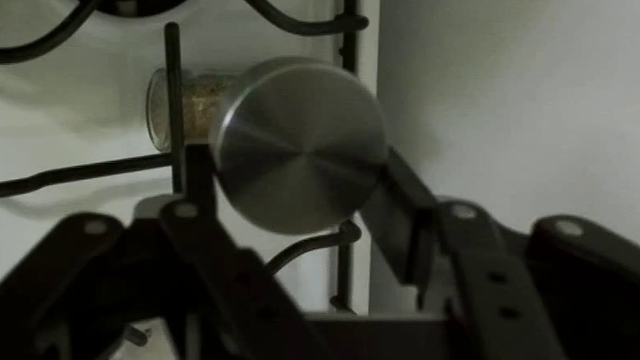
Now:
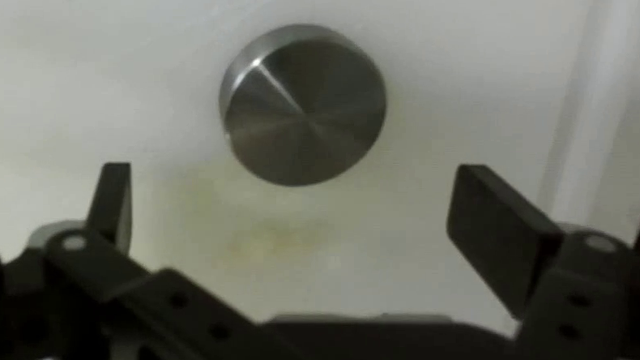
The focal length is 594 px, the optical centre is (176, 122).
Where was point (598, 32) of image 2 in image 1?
out of view
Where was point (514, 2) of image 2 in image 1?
out of view
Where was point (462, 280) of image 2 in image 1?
out of view
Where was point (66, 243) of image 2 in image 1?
on the gripper
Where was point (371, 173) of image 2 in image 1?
out of view
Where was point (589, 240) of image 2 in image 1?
on the gripper
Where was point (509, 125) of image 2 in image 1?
out of view
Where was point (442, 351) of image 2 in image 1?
on the gripper
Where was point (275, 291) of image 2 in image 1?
out of view
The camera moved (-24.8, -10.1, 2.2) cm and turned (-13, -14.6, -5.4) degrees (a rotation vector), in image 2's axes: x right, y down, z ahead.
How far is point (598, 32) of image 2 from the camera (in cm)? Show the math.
In image 1: out of view, so can't triangulate
Depth ~ 16.9 cm
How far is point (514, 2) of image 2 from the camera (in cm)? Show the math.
In image 1: out of view, so can't triangulate
Depth ~ 16.3 cm
